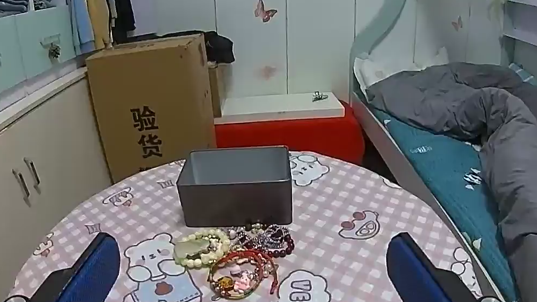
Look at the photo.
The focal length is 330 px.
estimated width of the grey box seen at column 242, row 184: 14 cm
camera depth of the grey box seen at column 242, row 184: 40 cm
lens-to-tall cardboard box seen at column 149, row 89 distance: 121 cm
